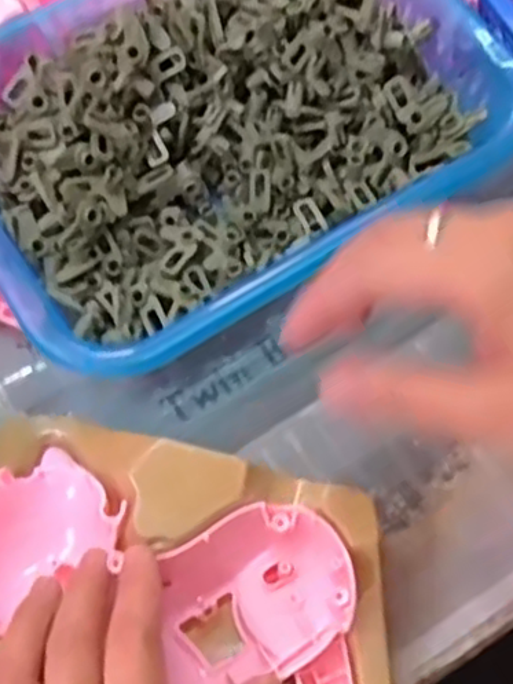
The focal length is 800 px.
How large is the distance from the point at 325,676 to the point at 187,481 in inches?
3.74

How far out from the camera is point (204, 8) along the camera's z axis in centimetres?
39.0

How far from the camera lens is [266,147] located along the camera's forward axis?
0.41 meters

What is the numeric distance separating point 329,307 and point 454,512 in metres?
0.14

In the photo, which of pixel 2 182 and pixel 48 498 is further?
pixel 2 182

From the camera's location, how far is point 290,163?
0.41m

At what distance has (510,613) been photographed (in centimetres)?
34.7

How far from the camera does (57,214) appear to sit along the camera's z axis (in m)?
0.36

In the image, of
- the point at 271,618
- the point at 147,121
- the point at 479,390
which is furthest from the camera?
the point at 147,121

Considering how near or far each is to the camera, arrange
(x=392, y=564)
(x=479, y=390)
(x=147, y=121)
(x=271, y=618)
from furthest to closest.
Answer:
(x=147, y=121), (x=392, y=564), (x=271, y=618), (x=479, y=390)

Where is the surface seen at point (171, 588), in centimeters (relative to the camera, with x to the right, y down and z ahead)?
(-3.4, 9.8, 31.2)

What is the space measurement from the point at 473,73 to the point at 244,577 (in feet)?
0.86

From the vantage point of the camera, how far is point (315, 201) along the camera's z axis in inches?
15.60

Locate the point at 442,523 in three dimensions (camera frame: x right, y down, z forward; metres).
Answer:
(0.084, 0.083, 0.363)

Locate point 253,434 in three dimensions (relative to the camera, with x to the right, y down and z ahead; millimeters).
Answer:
(-1, 44, 378)

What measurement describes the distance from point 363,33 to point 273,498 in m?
0.23

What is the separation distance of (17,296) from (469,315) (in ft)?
0.60

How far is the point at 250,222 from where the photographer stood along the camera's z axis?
399 mm

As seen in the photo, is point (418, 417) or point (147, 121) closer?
point (418, 417)

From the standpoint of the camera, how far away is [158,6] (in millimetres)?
389

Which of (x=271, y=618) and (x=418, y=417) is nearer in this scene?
(x=418, y=417)

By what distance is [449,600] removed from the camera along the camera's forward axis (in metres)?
0.35

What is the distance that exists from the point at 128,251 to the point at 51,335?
7.6 centimetres
